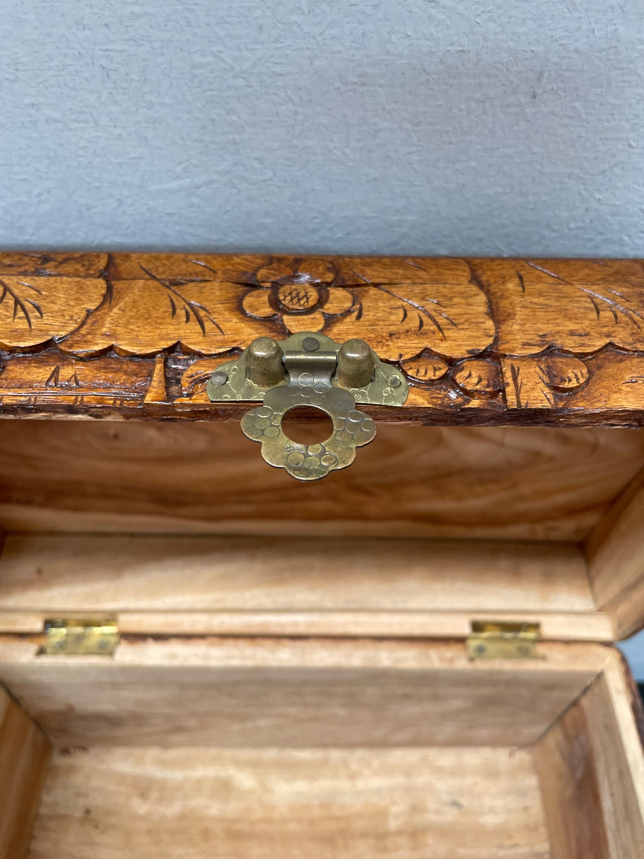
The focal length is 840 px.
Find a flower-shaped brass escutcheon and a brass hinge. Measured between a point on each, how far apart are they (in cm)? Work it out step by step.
Flower-shaped brass escutcheon: at (308, 454), depth ≈ 20.0 cm
Brass hinge: at (80, 637), depth ≈ 27.2 cm
Gap across the image ≈ 9.7 cm
Depth gap = 27.2 − 20.0 = 7.2 cm
Distance = √(gap across the image² + depth gap²) = √(9.7² + 7.2²) = 12.1 cm
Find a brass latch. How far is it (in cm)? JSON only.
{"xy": [311, 388], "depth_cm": 21.0}
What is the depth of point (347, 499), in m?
0.286
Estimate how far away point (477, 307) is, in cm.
22.0
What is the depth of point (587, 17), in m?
0.206
